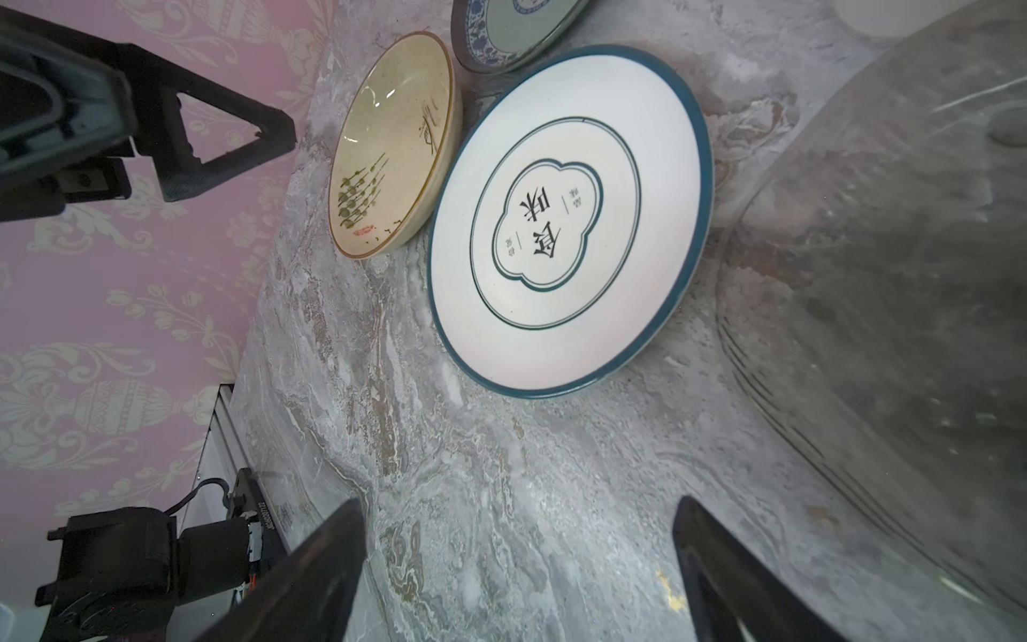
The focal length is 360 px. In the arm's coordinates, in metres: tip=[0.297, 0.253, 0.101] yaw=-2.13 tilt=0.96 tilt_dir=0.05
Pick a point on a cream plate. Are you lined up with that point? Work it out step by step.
Cream plate: pixel (401, 128)
Spot straight below the gripper: (639, 476)
Gap right in the picture ≈ -0.192 m
Gap up in the picture ≈ 0.267 m
Picture right, in the arm's axes = (cos(yaw), sin(yaw)) = (cos(-2.13), sin(-2.13)) = (-0.531, -0.848)
Picture up, in the arm's axes = (-sin(yaw), cos(yaw)) = (0.848, -0.531)
Move = gap right × picture right + gap up × picture up = -0.192 × (-0.531, -0.848) + 0.267 × (0.848, -0.531) = (0.328, 0.021) m
Goal = tip + move = (0.297, 0.253) + (0.328, 0.021) = (0.625, 0.274) m
Distance to move = √(0.328² + 0.021²) = 0.329 m
Lined up (within 0.02 m)? 0.329 ≥ 0.02, so no
